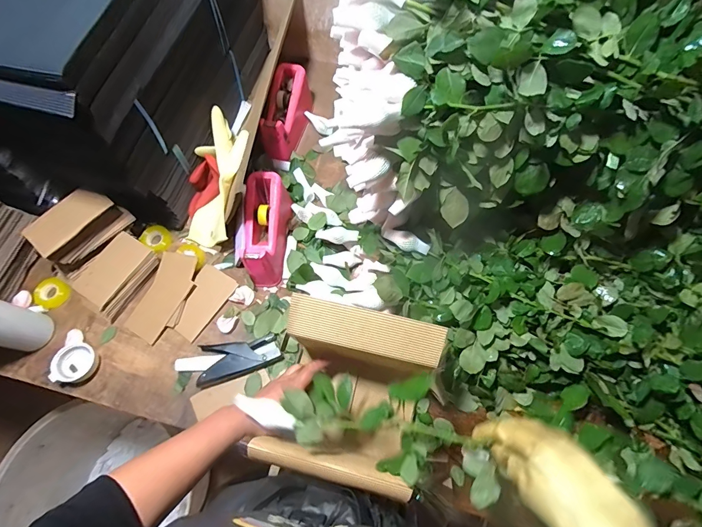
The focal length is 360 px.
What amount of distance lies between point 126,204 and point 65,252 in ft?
0.447

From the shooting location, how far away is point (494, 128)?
0.456 m

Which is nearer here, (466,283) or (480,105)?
(480,105)

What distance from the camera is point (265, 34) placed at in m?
0.893

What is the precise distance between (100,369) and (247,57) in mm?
731

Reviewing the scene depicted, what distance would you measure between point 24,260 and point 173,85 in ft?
1.493

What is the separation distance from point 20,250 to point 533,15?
3.039 feet

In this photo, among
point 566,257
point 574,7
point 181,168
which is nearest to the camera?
point 574,7

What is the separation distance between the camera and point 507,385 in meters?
0.591

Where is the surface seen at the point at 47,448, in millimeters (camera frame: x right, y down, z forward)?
(-921, 561, 1090)

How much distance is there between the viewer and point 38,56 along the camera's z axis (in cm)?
56.2

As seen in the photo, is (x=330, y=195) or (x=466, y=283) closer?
(x=466, y=283)

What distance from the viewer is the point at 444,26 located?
1.377 feet

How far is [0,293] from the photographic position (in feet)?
2.244

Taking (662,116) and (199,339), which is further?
(199,339)

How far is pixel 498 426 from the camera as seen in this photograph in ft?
1.321

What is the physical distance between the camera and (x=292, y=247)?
72.3cm

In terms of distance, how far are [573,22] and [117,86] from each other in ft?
1.926

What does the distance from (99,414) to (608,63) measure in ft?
5.143

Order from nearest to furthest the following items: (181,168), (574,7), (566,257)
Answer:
(574,7), (566,257), (181,168)

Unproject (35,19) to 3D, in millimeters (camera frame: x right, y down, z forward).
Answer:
(-475, -367, 538)

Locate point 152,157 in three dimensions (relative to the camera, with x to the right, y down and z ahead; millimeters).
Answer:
(-348, -185, 627)

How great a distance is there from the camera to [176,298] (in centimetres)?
69.1
